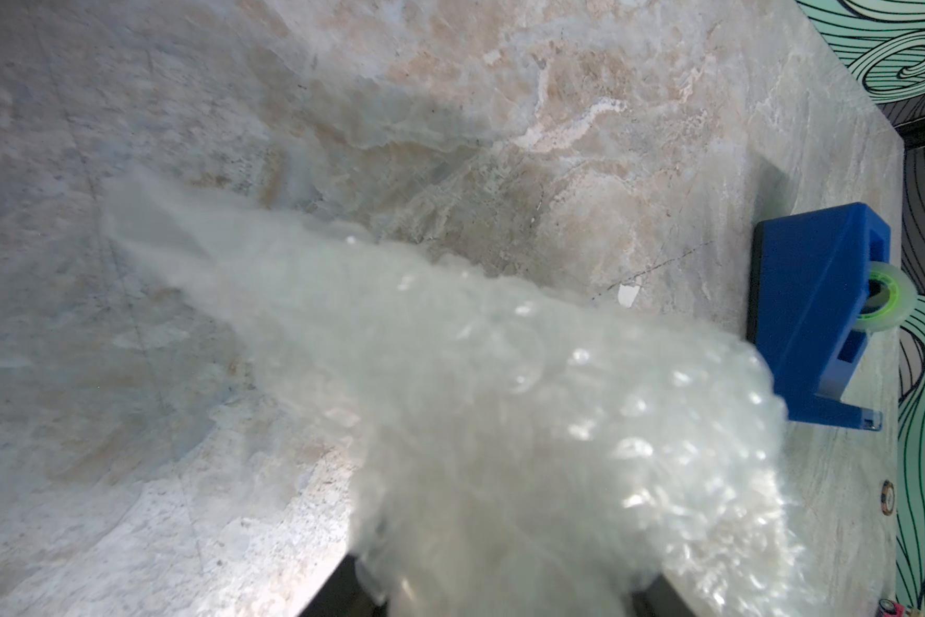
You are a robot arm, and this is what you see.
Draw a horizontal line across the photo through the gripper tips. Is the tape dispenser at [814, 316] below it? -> no
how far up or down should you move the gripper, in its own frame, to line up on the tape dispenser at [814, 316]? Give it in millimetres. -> down 33 millimetres
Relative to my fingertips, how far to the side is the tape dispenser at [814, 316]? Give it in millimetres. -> right 237 millimetres
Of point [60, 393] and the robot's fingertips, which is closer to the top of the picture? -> point [60, 393]
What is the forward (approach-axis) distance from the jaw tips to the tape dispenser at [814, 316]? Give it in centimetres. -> 17 centimetres
